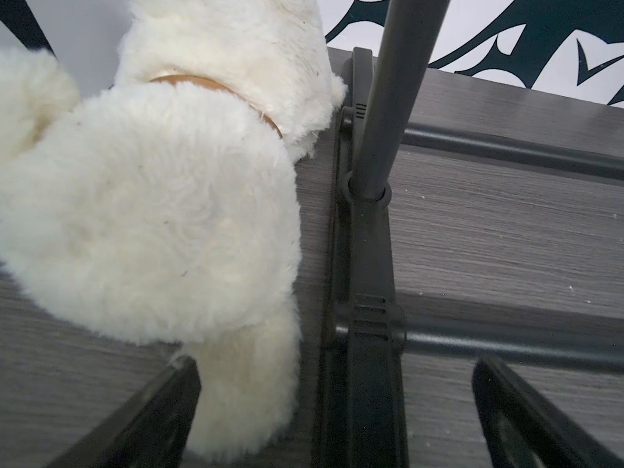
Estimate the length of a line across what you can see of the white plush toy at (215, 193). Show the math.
Actual size: about 16.4 cm
Opposite edges: (33, 300), (315, 136)
Size in pixels = sqrt((315 - 33)^2 + (300 - 136)^2) = 326 px
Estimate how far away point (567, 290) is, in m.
0.208
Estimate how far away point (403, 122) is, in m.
0.140
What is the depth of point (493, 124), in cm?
33.2
